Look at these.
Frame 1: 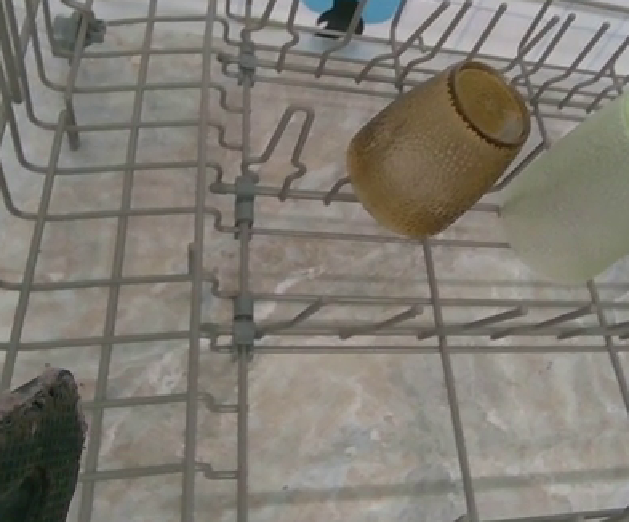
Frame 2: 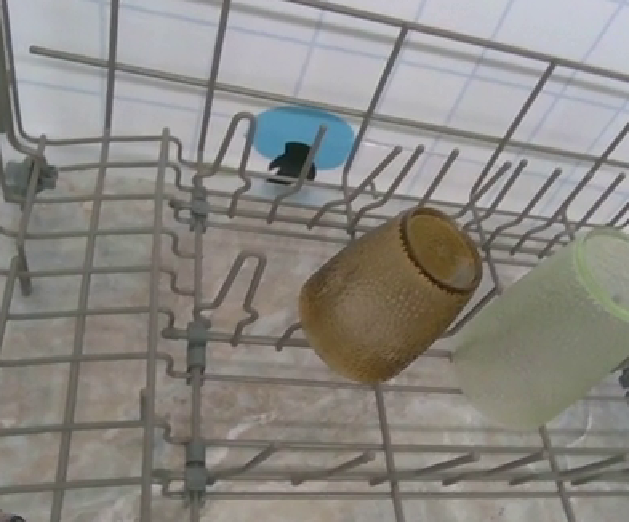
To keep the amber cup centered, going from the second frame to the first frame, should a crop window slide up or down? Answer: up
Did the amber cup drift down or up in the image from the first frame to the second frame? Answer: down
